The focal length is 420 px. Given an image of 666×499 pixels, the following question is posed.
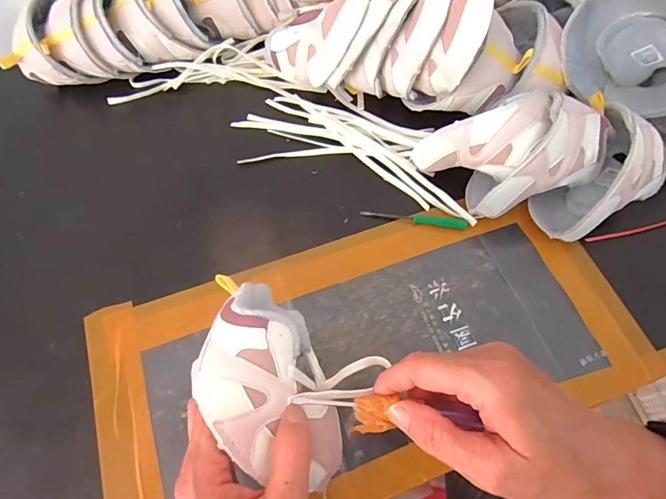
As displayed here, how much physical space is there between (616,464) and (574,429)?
0.027m

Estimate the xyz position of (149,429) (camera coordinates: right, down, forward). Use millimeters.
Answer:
(-143, 141, 323)

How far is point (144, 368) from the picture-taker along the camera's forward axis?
34.4 cm

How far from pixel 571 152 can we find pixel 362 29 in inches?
8.55

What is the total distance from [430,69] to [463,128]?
6.9 cm

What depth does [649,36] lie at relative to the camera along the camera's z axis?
0.368m

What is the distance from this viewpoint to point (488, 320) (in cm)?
34.9

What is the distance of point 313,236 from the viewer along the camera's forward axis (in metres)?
0.401

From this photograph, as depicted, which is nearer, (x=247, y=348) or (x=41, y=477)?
(x=247, y=348)

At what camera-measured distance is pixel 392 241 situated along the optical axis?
1.266 feet

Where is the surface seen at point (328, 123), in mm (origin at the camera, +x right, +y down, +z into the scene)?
(-5, -138, 453)

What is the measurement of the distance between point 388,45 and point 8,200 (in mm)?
413

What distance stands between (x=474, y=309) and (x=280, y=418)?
193 mm

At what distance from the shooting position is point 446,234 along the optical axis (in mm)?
389

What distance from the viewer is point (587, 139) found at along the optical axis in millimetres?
345

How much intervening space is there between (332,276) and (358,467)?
0.153m

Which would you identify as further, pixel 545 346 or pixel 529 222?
pixel 529 222

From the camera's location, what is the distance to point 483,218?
390mm

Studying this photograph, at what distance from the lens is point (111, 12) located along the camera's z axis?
454 mm

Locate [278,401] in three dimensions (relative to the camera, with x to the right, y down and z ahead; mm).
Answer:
(-32, 90, 245)

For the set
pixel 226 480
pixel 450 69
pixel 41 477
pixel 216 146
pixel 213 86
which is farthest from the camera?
pixel 213 86

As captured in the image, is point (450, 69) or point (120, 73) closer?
point (450, 69)

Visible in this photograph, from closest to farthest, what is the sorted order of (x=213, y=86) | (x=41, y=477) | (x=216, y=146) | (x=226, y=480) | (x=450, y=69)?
1. (x=226, y=480)
2. (x=41, y=477)
3. (x=450, y=69)
4. (x=216, y=146)
5. (x=213, y=86)
